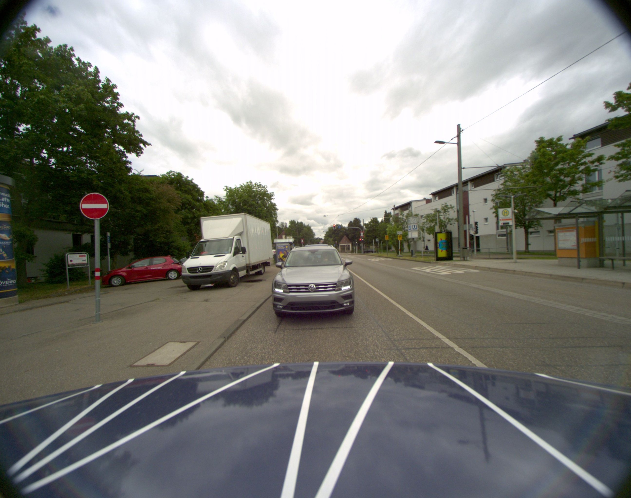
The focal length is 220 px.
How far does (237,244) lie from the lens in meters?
10.9

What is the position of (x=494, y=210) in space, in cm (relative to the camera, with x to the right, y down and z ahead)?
(2350, -545, 2929)

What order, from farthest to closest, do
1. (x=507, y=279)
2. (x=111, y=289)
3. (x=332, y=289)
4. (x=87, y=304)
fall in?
(x=111, y=289) > (x=507, y=279) > (x=87, y=304) > (x=332, y=289)

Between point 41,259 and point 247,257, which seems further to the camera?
point 41,259

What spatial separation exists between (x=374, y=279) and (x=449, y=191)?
34.0 m

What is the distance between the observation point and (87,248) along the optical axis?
15598 mm

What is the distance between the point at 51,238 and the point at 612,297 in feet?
93.9

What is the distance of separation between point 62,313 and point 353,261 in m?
23.0

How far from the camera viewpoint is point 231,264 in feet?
30.5

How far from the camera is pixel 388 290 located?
842 cm

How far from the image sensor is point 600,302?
5.74 meters

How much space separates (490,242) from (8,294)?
133 feet

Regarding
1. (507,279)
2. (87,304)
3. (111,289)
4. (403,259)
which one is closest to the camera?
(87,304)

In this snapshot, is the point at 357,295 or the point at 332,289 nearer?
the point at 332,289

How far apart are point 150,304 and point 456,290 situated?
1066cm

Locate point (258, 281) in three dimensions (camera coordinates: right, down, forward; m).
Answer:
(-3.13, 1.64, 11.95)

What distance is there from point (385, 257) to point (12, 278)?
96.6 ft

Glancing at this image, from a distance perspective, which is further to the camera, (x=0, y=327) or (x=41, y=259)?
(x=41, y=259)

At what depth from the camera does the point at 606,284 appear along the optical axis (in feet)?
22.4

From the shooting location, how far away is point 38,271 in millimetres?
14829

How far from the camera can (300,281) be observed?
15.3 feet

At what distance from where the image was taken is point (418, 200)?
4757 centimetres

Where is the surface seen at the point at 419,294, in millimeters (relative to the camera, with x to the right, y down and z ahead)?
(3529, 1468, 7617)
